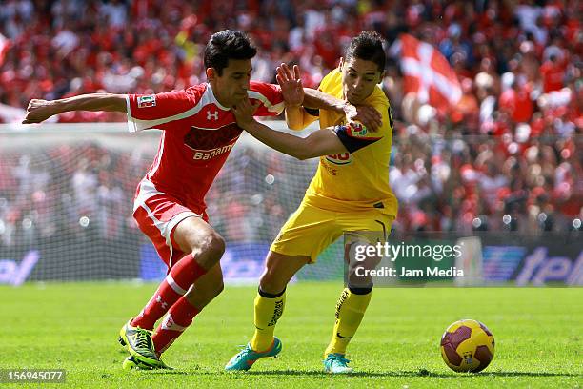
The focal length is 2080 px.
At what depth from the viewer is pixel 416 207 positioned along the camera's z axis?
36.4 m

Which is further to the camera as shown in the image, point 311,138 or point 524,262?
point 524,262

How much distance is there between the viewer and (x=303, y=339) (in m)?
21.5

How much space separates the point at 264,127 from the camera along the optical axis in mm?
15375

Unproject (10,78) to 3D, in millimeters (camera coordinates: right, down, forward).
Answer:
(-6495, -2670, 47906)

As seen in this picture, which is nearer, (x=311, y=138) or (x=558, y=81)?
(x=311, y=138)

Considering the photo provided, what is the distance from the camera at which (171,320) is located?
1571 cm

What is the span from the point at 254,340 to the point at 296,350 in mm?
3220

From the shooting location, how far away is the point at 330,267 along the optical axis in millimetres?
38406

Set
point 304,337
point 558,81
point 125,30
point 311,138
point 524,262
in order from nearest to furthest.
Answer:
point 311,138, point 304,337, point 524,262, point 558,81, point 125,30

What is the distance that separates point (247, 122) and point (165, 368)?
1967 mm

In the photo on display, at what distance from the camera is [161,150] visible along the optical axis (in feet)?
53.4

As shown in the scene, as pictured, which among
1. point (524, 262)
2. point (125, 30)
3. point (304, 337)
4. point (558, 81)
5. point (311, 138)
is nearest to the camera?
point (311, 138)

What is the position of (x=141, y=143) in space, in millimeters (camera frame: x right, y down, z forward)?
(-2832, -962, 39187)

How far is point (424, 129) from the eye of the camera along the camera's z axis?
39531mm

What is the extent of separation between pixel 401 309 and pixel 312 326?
5231 mm

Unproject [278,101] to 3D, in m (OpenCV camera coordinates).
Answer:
(-0.10, -0.73, 16.41)

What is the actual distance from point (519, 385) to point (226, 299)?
63.0 feet

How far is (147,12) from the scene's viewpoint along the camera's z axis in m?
52.1

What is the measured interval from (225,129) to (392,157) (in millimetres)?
22109

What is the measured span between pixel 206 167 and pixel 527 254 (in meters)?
19.0

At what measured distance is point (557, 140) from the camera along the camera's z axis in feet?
119
